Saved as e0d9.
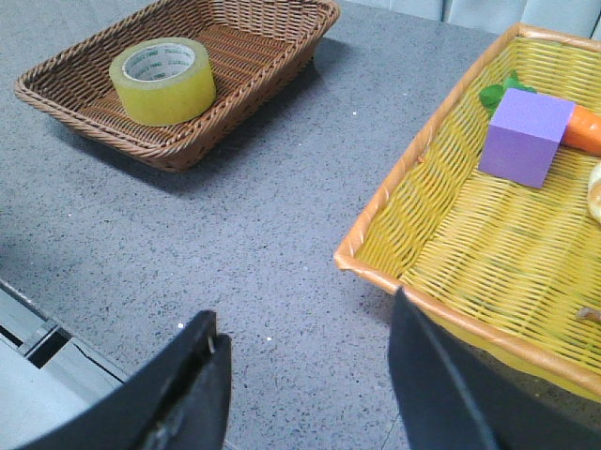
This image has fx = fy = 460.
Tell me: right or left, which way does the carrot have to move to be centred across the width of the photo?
left
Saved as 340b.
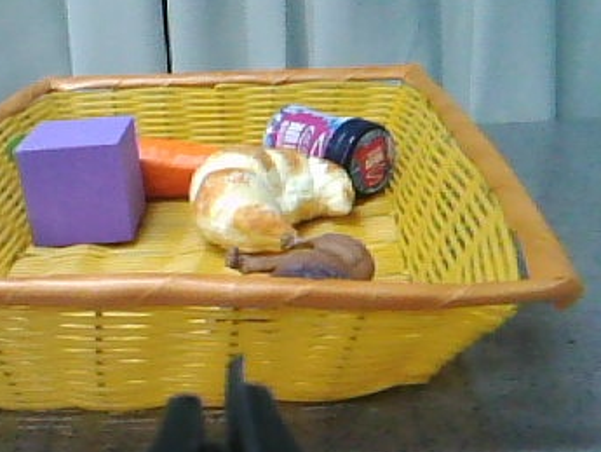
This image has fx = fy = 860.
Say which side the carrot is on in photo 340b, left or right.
left
